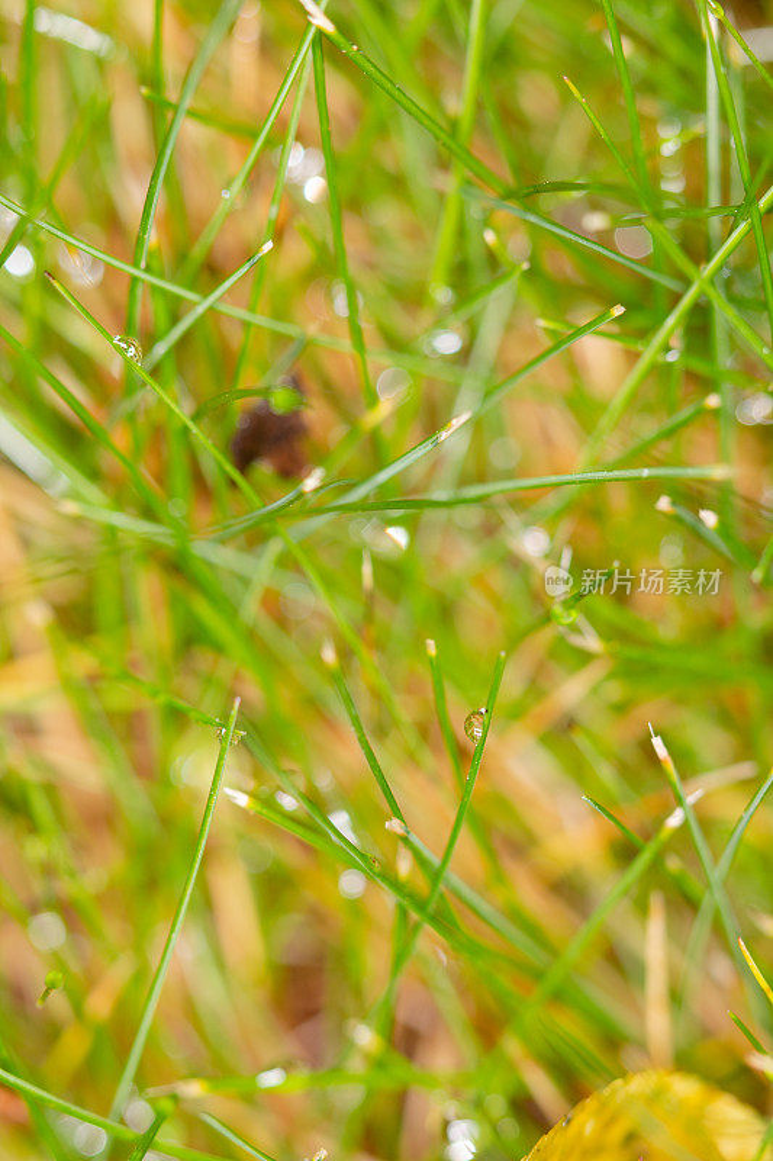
additional distance the dark brown object in grass at x=271, y=437 beyond the thin green stem at x=174, y=925	3.3 cm.
estimated depth of the spot at pixel x=596, y=614	20.7 cm.
lens-to-spot at pixel x=560, y=66 distance	21.6 cm.
the spot at pixel x=488, y=367 z distance from camera	20.7 cm.
distance between the thin green stem at x=174, y=925 and the dark brown object in grass at x=271, y=437	6.5 cm.
range to the spot at pixel x=200, y=672	20.9 cm.
3D dist the spot at pixel x=488, y=367 to the spot at pixel x=560, y=66	4.5 cm.
spatial distance the spot at pixel x=596, y=614 to the spot at pixel x=200, y=672	5.3 cm.
